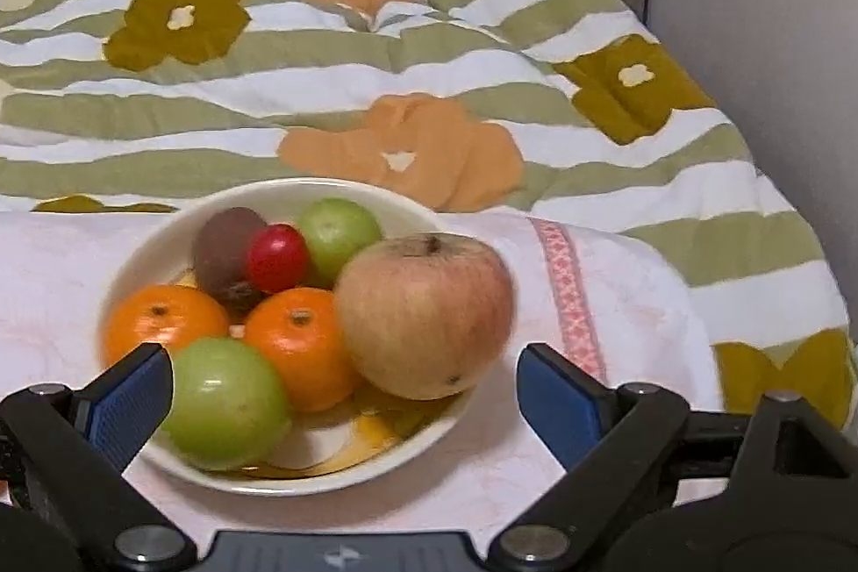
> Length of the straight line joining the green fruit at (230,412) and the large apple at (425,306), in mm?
Close to 80mm.
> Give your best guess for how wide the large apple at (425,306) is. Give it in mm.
67mm, roughly.
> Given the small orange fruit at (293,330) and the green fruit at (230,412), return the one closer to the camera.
The closer one is the green fruit.
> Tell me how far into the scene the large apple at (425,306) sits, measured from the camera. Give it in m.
The large apple at (425,306) sits about 0.229m away.
